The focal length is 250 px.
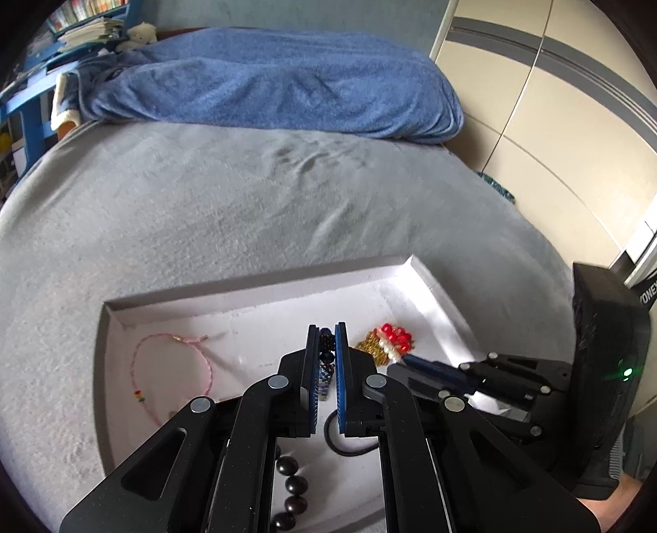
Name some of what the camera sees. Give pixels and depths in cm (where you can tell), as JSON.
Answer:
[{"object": "rumpled blue blanket", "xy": [266, 82], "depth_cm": 53.7}, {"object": "pink cord bracelet", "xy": [172, 369]}]

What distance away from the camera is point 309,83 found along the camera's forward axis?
0.588 meters

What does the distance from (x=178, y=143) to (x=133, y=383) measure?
473mm

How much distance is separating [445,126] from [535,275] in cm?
58.8

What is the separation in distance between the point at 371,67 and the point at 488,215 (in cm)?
60.3

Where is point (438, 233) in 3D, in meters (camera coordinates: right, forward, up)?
(0.178, 0.382, 0.062)

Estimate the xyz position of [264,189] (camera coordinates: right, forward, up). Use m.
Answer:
(-0.092, 0.338, 0.116)

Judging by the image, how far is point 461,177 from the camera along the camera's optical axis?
2.121ft

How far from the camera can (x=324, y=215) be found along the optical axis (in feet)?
1.094

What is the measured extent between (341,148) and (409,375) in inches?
21.01

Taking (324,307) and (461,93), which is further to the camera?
(461,93)

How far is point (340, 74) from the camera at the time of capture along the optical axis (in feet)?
2.074

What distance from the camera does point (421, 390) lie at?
141 mm

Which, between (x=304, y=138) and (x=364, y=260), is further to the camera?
(x=304, y=138)

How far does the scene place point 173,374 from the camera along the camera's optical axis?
15.1 centimetres

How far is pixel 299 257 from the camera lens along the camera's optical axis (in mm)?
272

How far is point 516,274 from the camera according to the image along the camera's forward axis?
36.3 centimetres

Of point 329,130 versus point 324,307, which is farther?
point 329,130
